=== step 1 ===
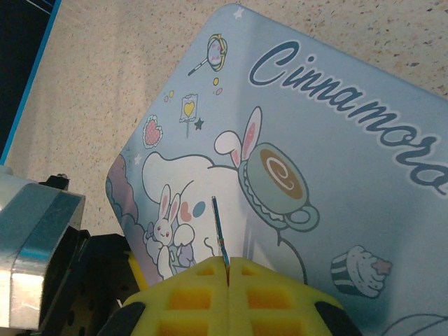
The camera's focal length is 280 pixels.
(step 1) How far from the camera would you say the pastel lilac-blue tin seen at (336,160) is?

About 8.8 cm

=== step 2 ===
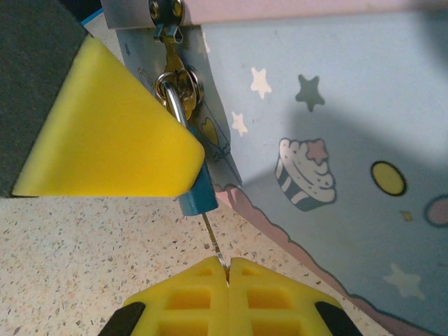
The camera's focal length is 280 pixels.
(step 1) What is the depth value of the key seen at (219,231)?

About 10.7 cm

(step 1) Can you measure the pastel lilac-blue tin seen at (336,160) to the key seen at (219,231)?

About 5.0 cm

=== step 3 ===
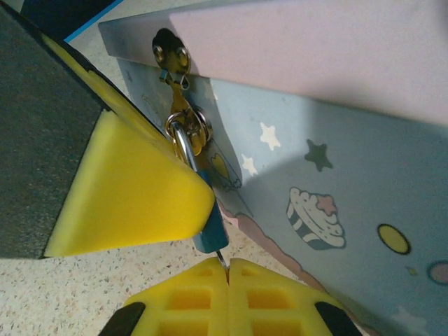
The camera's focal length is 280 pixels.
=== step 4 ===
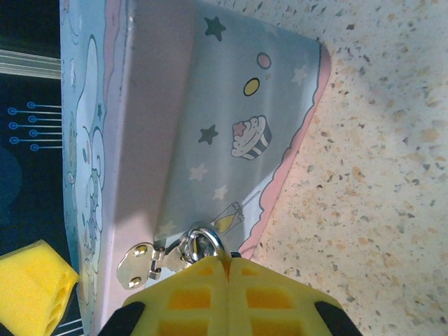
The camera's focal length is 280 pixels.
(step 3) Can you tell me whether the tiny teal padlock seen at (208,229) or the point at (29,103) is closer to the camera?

The point at (29,103)

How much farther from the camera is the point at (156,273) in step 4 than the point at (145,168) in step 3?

3.7 cm

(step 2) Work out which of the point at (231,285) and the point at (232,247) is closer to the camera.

The point at (231,285)

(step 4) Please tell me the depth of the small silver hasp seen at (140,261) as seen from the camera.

About 9.3 cm

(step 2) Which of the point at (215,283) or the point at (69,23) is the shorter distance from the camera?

The point at (69,23)

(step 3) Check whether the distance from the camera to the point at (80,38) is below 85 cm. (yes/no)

Yes

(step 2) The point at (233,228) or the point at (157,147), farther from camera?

The point at (233,228)

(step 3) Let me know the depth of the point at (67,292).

About 19.5 cm

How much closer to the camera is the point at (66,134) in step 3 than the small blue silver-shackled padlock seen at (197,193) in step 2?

2.1 cm

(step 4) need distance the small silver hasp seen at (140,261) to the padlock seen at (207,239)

About 2.4 cm

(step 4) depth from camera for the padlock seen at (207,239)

About 9.2 cm

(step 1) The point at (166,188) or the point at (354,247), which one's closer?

The point at (354,247)

